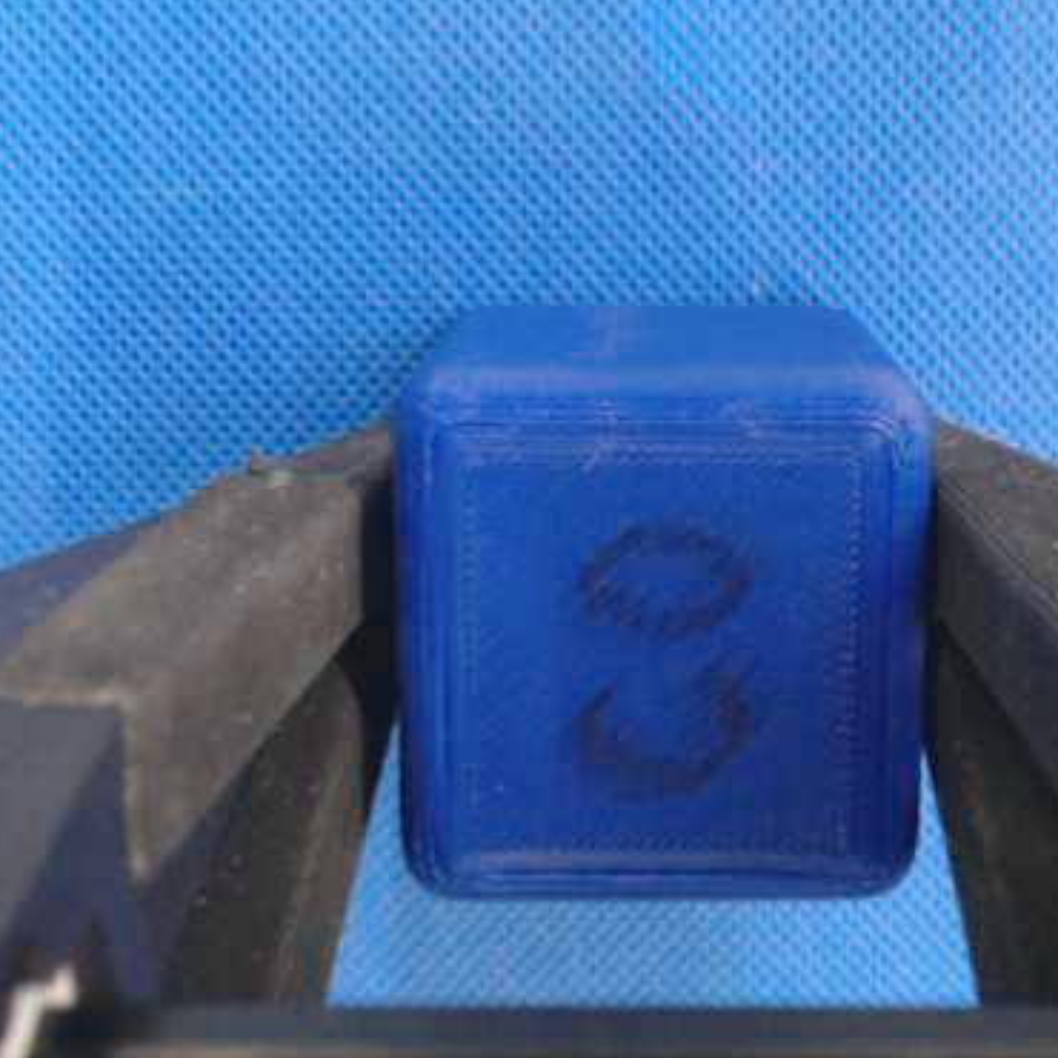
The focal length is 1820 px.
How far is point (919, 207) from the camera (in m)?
0.167
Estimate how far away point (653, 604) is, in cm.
13.4
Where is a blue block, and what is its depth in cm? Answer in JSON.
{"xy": [667, 504], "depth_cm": 13.3}
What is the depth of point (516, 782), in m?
0.136
